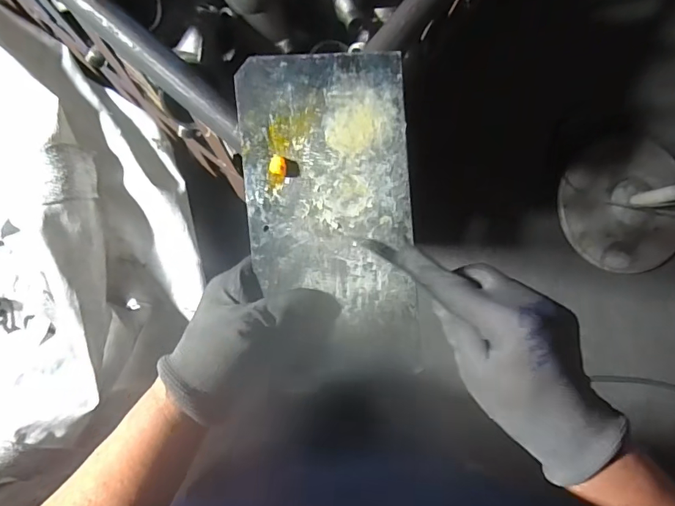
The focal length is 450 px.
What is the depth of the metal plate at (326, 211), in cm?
32.8
